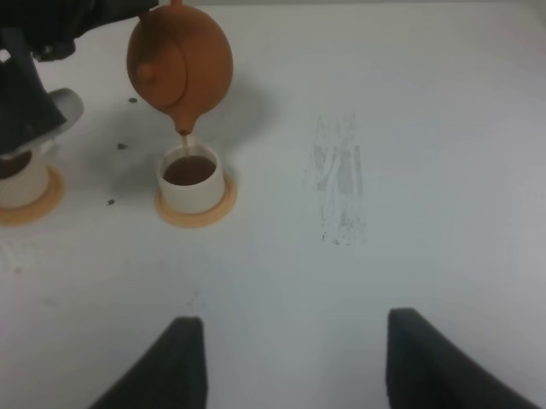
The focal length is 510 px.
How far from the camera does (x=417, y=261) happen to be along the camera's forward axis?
1.389 feet

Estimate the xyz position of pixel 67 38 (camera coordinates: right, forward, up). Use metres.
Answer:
(-0.126, 0.323, 0.105)

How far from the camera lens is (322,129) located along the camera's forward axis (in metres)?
0.534

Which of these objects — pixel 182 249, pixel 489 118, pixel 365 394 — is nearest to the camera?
pixel 365 394

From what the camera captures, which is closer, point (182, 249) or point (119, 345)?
point (119, 345)

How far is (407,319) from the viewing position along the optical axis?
0.112 metres

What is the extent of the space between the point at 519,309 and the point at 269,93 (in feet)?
1.095

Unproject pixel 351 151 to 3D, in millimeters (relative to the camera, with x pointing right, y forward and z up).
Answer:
(80, 512, 56)

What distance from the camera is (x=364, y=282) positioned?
41.1cm

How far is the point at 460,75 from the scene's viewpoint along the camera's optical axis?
1.945 feet

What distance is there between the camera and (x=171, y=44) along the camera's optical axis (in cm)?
34.4

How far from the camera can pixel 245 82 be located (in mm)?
588

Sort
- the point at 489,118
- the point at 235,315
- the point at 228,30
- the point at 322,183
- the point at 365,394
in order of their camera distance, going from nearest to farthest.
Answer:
the point at 365,394 → the point at 235,315 → the point at 322,183 → the point at 489,118 → the point at 228,30

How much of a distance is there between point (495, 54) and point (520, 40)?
0.050 meters

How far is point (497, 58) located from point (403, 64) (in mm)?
113

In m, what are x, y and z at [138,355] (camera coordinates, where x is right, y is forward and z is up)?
(-0.095, 0.372, -0.107)

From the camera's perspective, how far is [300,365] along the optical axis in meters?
0.366

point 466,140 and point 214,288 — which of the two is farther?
point 466,140

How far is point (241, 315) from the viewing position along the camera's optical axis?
39.2 centimetres

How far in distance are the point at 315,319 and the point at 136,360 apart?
0.436ft

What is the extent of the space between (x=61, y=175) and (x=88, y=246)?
0.307 feet

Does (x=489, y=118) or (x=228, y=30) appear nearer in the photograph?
(x=489, y=118)

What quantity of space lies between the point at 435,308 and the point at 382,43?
14.56 inches
